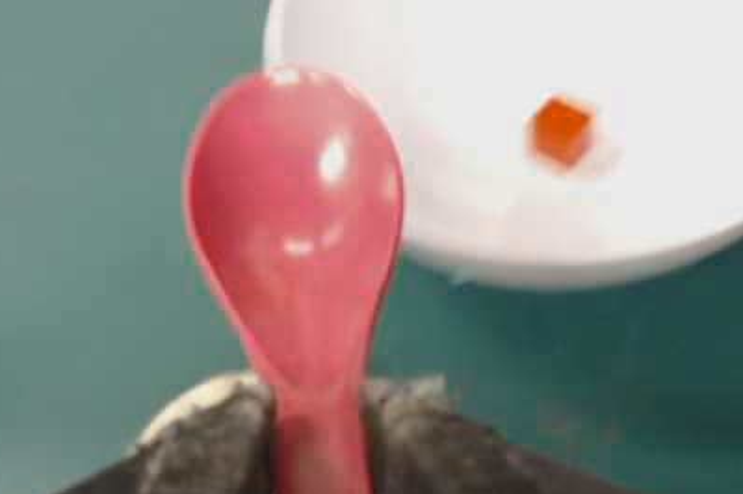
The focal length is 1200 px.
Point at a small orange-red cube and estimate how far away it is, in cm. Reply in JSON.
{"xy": [560, 130], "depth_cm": 33.2}
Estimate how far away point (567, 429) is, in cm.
31.8
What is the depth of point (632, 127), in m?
0.343
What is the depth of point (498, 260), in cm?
27.0
